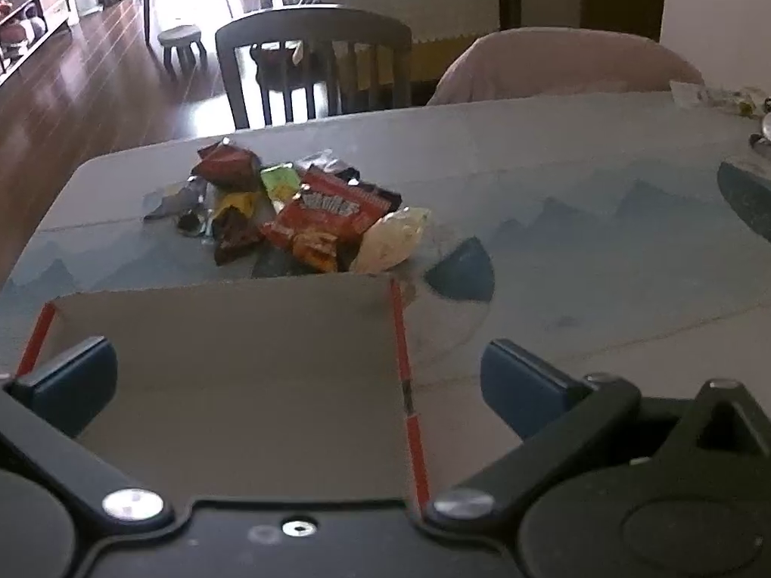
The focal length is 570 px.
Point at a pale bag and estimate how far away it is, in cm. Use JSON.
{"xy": [393, 237], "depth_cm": 53.6}
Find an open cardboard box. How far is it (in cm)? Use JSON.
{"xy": [238, 340], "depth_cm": 43.8}
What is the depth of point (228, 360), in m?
0.45
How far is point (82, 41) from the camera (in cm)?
398.4
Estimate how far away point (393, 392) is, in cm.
43.7
